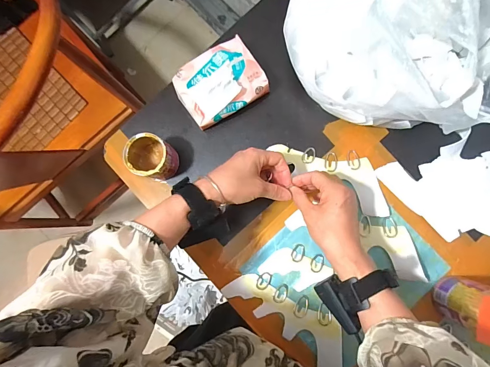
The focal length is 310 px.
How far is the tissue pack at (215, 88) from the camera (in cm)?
50.4
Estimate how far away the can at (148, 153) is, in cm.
49.6
